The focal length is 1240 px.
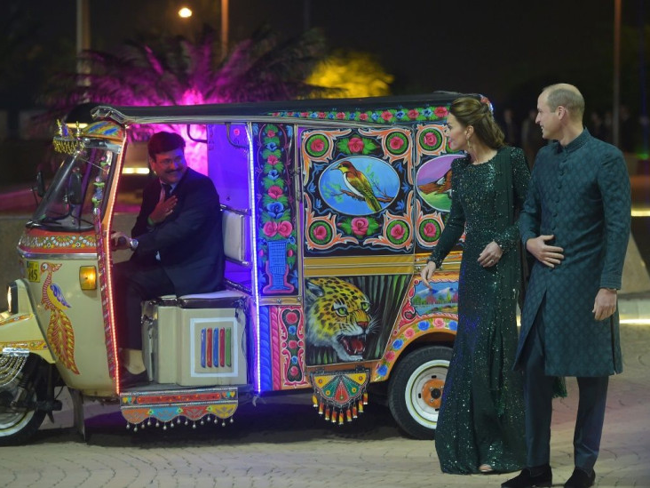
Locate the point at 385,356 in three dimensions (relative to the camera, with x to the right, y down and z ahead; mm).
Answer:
(374, 688, 7617)

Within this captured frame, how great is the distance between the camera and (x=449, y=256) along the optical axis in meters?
7.70

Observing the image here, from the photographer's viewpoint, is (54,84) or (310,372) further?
(54,84)

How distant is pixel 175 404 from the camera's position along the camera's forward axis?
7.38 m

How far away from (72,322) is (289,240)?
4.50 ft

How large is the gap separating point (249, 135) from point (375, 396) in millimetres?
1966

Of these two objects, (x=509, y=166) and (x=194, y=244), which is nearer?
(x=509, y=166)

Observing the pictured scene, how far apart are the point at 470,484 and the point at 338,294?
164cm

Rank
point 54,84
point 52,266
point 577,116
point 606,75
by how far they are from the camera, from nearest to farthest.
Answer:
point 577,116, point 52,266, point 54,84, point 606,75

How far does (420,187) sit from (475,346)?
150cm

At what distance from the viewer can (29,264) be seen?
7448 millimetres

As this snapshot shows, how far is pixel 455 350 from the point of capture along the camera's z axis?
6.57 meters

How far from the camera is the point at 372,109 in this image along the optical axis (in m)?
7.53

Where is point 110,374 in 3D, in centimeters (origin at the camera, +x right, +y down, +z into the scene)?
(-127, 77, 734)

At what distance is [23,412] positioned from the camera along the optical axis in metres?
7.58

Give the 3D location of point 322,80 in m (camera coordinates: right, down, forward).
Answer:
(-0.07, -5.29, 40.16)

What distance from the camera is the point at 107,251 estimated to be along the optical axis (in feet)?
23.6

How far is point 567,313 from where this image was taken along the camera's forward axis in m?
5.82

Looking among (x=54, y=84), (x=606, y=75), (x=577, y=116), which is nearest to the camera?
(x=577, y=116)

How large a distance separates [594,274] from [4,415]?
12.4 feet

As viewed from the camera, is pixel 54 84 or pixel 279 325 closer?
pixel 279 325

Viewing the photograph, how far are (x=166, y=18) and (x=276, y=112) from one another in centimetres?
3722

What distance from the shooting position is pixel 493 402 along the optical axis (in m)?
6.45
